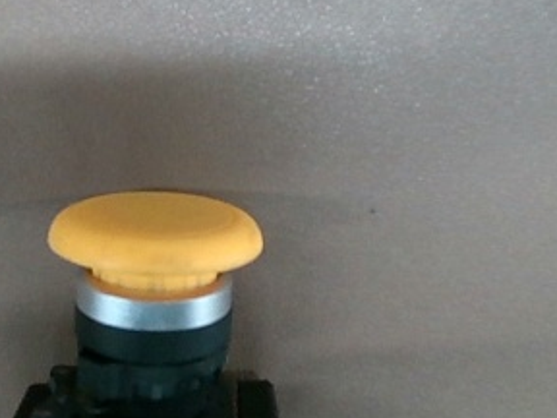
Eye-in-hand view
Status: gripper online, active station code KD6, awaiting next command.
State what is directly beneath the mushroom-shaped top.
A silver metallic ring
Depth of the cap at (153, 237) from the viewer (inches)?
5.5
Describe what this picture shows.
A yellow mushroom-shaped push button with a silver ring and a black base sits in front of a plain greyish-brown surface.
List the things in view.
Yellow push button with silver ring and black base, greyish-brown surface
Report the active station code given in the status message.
KD6
